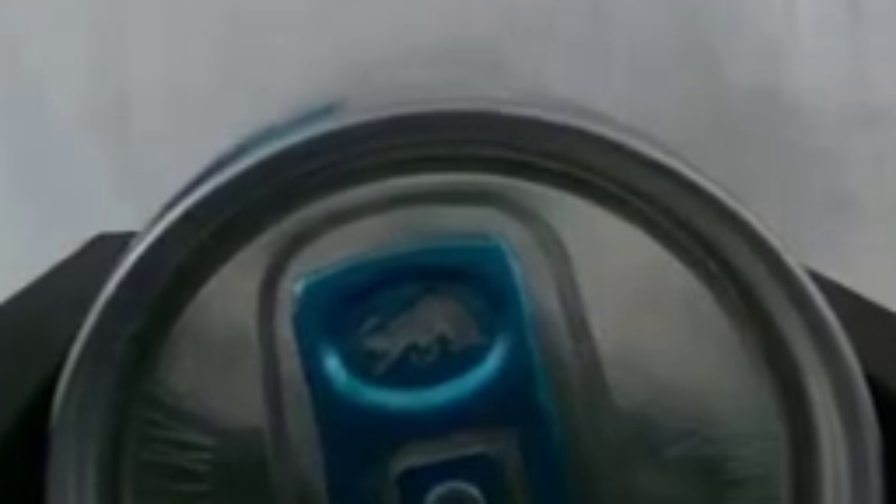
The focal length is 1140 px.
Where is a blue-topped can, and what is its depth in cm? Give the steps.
Location: (467, 435)
Edge pixels: (57, 418), (869, 418)
Size in pixels = 869 - 57 = 812 px
True size ~ 5.2 cm
Distance from the camera = focal length * true size / size in pixels = 1140 * 5.2 / 812 = 7.3 cm
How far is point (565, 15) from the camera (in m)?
0.208
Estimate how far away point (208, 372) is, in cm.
7.3
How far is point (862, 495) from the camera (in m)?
0.071
